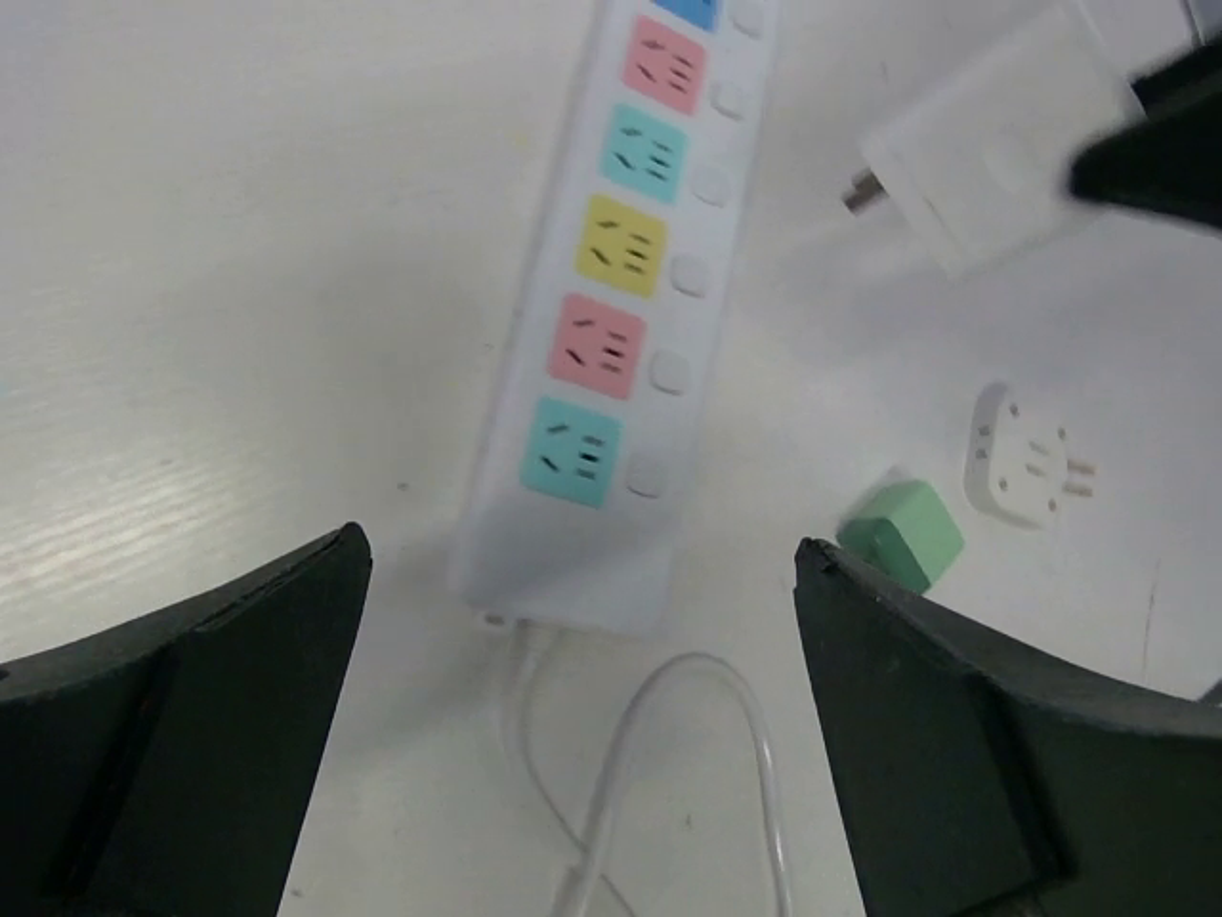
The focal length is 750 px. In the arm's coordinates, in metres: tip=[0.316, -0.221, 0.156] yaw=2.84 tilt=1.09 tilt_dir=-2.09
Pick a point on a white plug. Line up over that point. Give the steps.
White plug: pixel (1020, 478)
Where the gripper would land: (461, 564)
Error right in the image ~ 0.283 m
Error up in the image ~ 0.049 m
Image right, in the arm's axes = (cos(yaw), sin(yaw)) = (cos(2.84), sin(2.84)) = (-0.955, 0.297)
Image up, in the arm's axes = (-sin(yaw), cos(yaw)) = (-0.297, -0.955)
Move = error right * image right + error up * image up = 0.283 * (-0.955, 0.297) + 0.049 * (-0.297, -0.955) = (-0.285, 0.037) m
Goal = tip + move = (0.316, -0.221) + (-0.285, 0.037) = (0.031, -0.184) m
Length of the move = sqrt((-0.285)**2 + 0.037**2) = 0.287 m
Lined up before the move (within 0.02 m)? 0.287 >= 0.02, so no
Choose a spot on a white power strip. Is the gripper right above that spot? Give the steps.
White power strip: pixel (569, 524)
Where the gripper would land: (461, 564)
Error right in the image ~ 0.038 m
Error up in the image ~ 0.015 m
Image right, in the arm's axes = (cos(yaw), sin(yaw)) = (cos(2.84), sin(2.84)) = (-0.955, 0.297)
Image up, in the arm's axes = (-sin(yaw), cos(yaw)) = (-0.297, -0.955)
Move = error right * image right + error up * image up = 0.038 * (-0.955, 0.297) + 0.015 * (-0.297, -0.955) = (-0.041, -0.003) m
Goal = tip + move = (0.316, -0.221) + (-0.041, -0.003) = (0.275, -0.224) m
Length of the move = sqrt((-0.041)**2 + (-0.003)**2) = 0.041 m
Lined up (within 0.02 m)? 0.041 >= 0.02, so no
